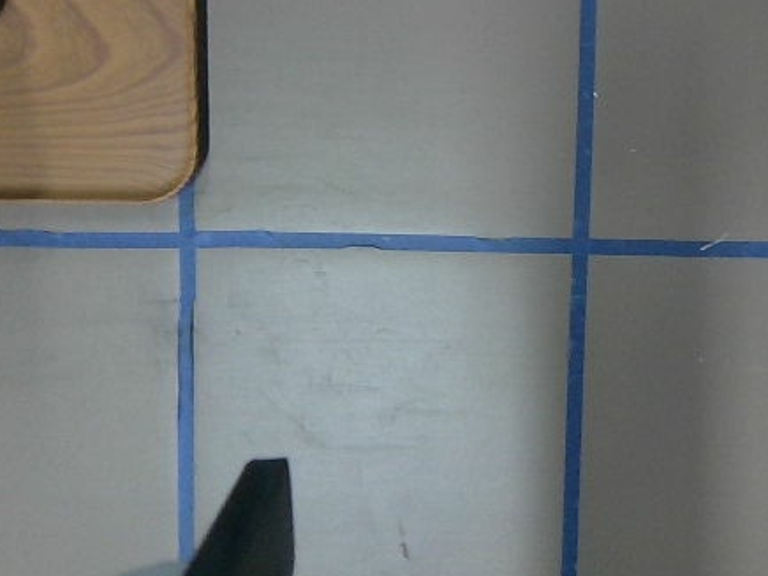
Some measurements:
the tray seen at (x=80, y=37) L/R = Left.
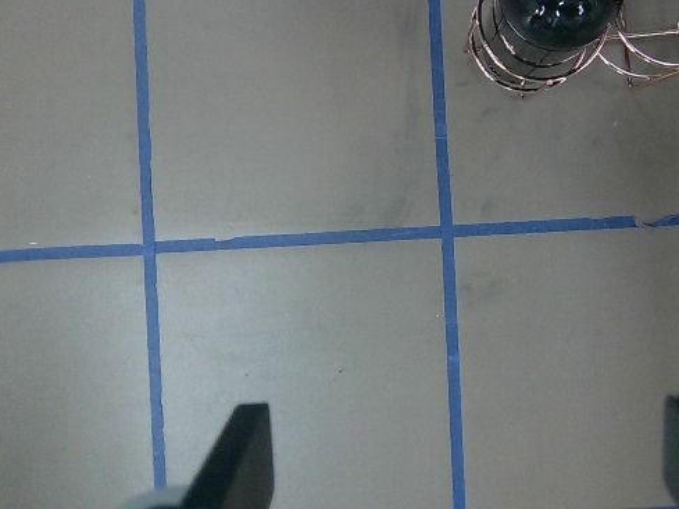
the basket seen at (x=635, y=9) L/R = Right.
